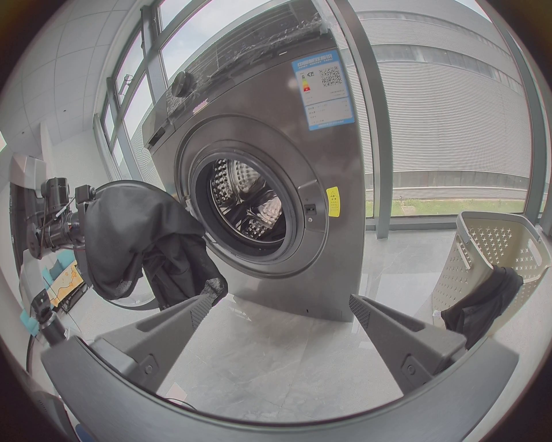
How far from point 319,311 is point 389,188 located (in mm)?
635

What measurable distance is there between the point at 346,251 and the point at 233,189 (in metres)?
0.59

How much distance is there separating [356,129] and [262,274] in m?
0.44

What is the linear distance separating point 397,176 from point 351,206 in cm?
71.0

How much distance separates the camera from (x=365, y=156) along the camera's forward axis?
0.66 m

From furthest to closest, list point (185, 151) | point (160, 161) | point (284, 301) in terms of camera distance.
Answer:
point (284, 301), point (160, 161), point (185, 151)

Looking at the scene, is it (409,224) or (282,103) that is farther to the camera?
(409,224)

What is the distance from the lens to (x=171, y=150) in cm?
33.3

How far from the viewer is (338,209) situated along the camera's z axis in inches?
9.72

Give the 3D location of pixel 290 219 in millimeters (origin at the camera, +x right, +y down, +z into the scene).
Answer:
(29, -1, 307)

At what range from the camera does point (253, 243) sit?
0.50m

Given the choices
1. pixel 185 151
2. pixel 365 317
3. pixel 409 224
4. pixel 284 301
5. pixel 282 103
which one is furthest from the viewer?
pixel 409 224

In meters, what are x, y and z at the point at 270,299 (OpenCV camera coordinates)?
(-0.024, 0.309, 0.540)

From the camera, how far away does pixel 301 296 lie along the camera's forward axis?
0.44 meters

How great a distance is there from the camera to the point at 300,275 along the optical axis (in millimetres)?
384

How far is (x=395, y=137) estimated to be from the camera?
1.798 feet

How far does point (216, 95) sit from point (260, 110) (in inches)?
3.86

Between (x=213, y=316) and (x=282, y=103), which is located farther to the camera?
(x=213, y=316)

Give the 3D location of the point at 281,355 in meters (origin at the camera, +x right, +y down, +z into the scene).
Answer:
(0.015, 0.467, 0.407)

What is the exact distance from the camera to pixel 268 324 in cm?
52.6

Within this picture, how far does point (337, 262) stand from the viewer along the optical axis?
309mm

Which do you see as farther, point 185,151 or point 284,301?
point 284,301

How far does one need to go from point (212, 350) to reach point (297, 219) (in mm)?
631
